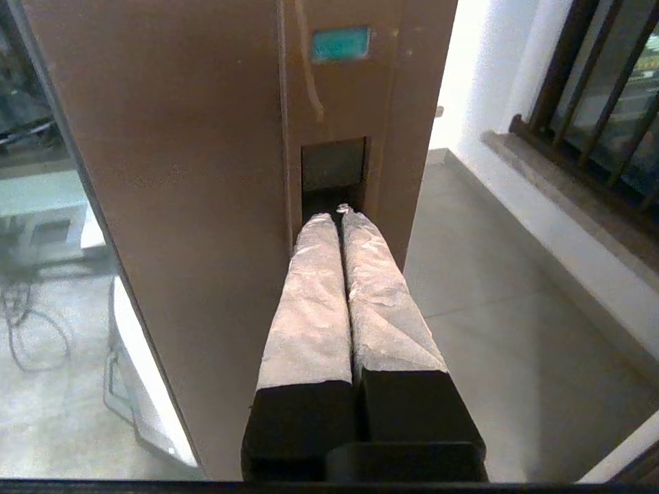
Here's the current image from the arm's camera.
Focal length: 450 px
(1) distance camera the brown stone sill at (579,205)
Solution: About 155.6 centimetres.
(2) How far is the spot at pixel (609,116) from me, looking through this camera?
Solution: Close to 153.0 centimetres.
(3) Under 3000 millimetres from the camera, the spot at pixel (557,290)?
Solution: Yes.
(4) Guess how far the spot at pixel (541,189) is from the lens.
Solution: Roughly 170.0 centimetres from the viewpoint.
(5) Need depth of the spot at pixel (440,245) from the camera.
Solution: Estimated at 178.1 centimetres.
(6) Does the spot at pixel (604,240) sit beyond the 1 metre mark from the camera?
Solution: Yes.
